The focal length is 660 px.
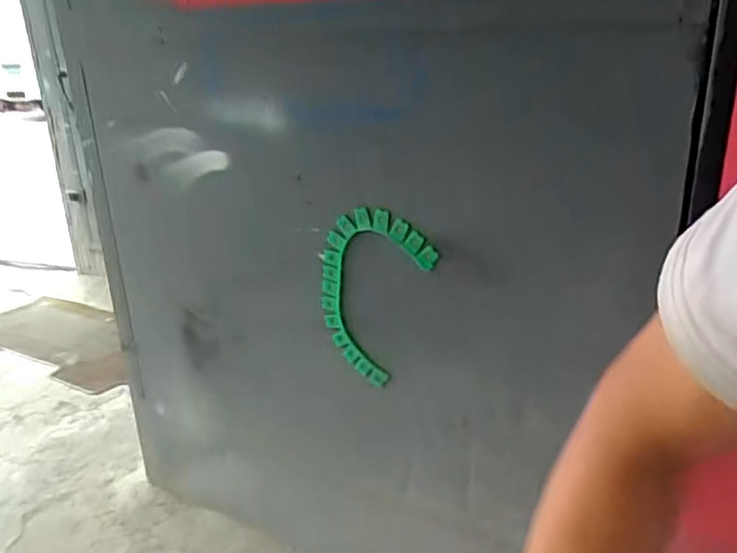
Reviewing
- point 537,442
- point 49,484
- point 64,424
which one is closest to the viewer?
point 537,442

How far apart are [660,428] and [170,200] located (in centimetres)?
126.0

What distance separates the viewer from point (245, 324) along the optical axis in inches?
59.07

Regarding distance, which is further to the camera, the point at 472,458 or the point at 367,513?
the point at 367,513

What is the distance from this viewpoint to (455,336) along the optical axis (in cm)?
128.4

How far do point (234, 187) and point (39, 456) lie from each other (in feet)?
3.908

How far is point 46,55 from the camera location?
249.3cm

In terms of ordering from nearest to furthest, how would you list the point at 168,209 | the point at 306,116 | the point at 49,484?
the point at 306,116, the point at 168,209, the point at 49,484

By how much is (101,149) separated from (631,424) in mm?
1354

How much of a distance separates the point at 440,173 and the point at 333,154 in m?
0.206

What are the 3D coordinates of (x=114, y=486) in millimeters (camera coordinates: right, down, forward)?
(-734, 607, 1903)

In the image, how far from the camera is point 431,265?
120.7cm

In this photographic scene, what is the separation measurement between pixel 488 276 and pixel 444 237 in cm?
14.4

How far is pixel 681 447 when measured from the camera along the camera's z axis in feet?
1.167

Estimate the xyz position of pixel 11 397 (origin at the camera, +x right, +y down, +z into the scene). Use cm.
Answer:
(-130.0, 43.9, 239.9)

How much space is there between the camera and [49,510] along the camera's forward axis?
1794 millimetres

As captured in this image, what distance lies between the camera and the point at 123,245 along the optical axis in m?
1.506

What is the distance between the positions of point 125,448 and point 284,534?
67.1 cm

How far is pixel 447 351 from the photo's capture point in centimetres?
128.9

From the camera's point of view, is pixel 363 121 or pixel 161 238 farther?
pixel 161 238

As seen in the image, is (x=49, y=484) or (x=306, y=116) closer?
(x=306, y=116)

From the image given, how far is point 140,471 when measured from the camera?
1.950m

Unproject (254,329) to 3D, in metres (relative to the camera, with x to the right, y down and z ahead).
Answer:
(-0.261, 0.120, 1.504)
